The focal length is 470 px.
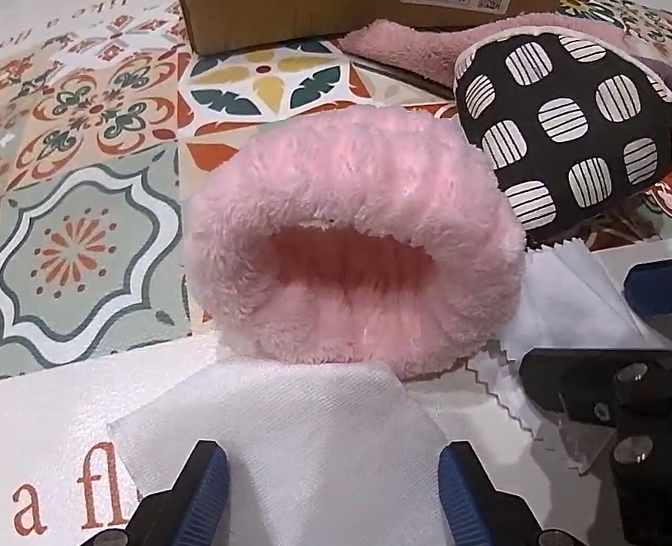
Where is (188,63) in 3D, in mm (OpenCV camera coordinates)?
(-81, -119, 237)

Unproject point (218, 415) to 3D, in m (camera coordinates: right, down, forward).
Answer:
(-0.032, 0.038, 0.120)

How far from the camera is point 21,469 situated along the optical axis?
114 mm

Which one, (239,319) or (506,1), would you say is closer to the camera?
(239,319)

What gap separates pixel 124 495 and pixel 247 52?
22.5cm

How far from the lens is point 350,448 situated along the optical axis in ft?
0.370

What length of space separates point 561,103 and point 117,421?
0.179 metres

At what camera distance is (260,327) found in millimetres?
114

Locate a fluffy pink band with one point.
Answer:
(354, 242)

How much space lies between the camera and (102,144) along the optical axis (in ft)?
0.651

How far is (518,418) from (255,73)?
20.1 centimetres

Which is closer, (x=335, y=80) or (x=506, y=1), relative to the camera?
(x=335, y=80)

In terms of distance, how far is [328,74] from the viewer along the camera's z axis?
225mm

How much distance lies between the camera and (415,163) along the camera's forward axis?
9.2 centimetres

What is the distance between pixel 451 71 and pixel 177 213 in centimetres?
13.3

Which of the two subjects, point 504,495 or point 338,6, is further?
point 338,6

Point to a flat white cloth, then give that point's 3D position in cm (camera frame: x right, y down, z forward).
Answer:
(292, 464), at (-1.1, 4.9, 11.4)

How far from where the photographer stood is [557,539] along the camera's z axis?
0.219ft

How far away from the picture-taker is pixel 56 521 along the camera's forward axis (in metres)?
0.106
